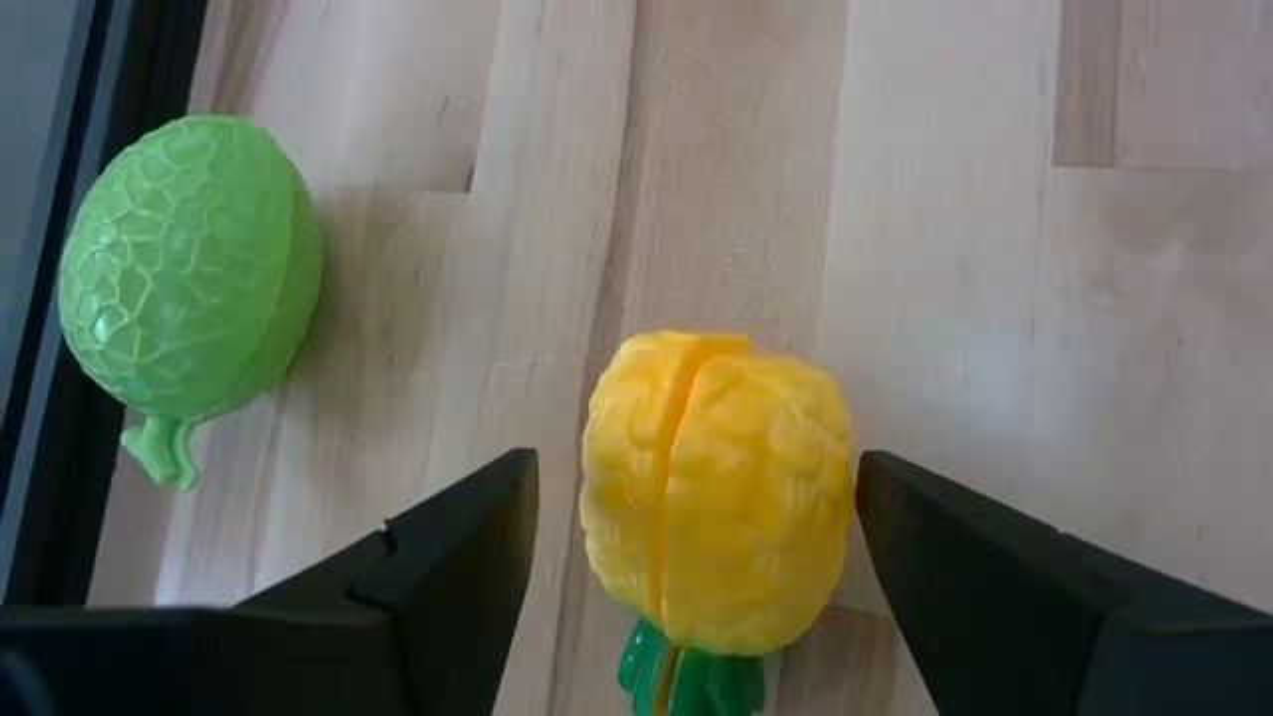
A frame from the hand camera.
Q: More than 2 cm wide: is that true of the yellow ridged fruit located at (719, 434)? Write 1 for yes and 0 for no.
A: 1
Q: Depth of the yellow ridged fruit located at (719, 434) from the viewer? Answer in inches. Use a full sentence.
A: The depth of the yellow ridged fruit located at (719, 434) is 3.9 in.
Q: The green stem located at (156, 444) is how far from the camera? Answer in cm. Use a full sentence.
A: The depth of the green stem located at (156, 444) is 14.5 cm.
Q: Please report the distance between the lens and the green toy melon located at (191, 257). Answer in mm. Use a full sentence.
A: The camera sees the green toy melon located at (191, 257) at a depth of 128 mm.
